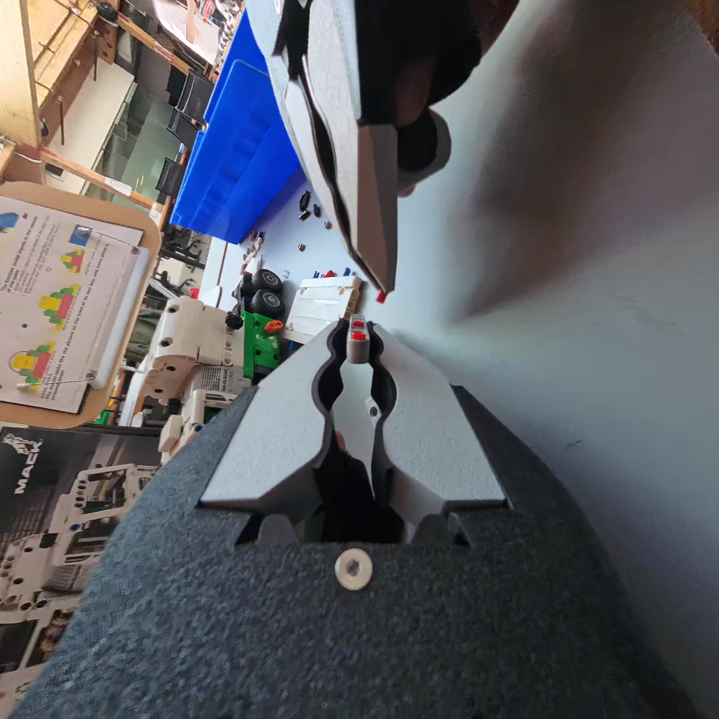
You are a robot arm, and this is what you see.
Prompt: how far apart the surface at (x=100, y=465) and the surface at (x=627, y=46)
Response: Looks like 55.1 centimeters.

Prompt: Find the distance between the surface at (x=187, y=400) and the camera.
Response: Approximately 20.8 centimeters.

Prompt: What's the range from the camera to the surface at (x=334, y=522)?
Response: Roughly 14.2 centimeters from the viewpoint.

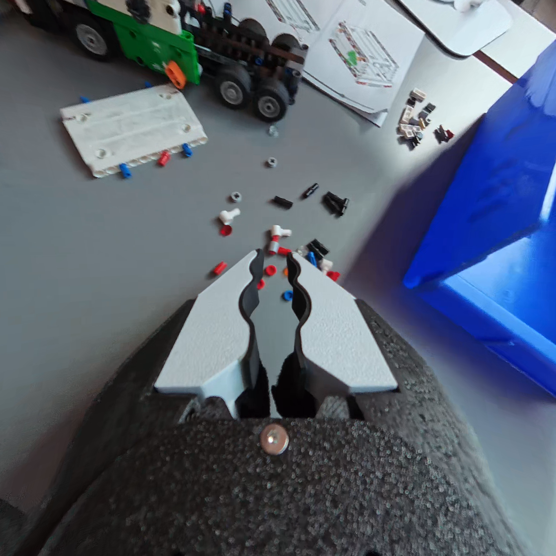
Prompt: how far apart the surface at (x=30, y=50) and the surface at (x=521, y=496)
Response: Looks like 50.7 centimeters.

Prompt: Find the distance between the surface at (x=99, y=392) and the camera.
Response: Approximately 13.9 centimeters.

Prompt: What's the range from the camera to the surface at (x=30, y=50)?
Response: Roughly 18.3 centimeters from the viewpoint.

